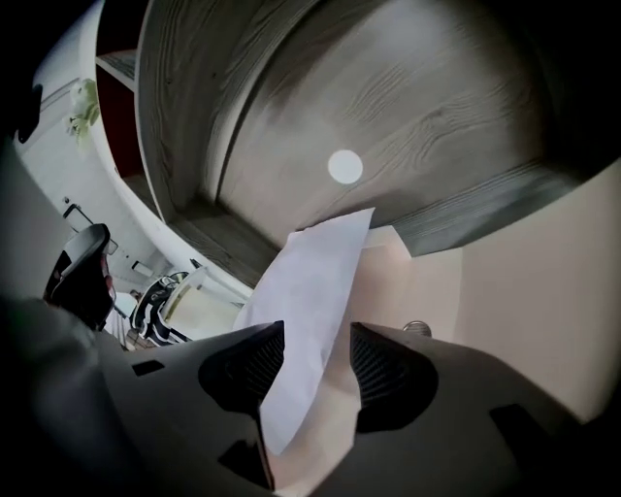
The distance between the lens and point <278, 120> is one hundred sixty-two millimetres.
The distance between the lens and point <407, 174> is one hundred sixty-four millimetres.
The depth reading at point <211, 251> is three hundred eleven millimetres.
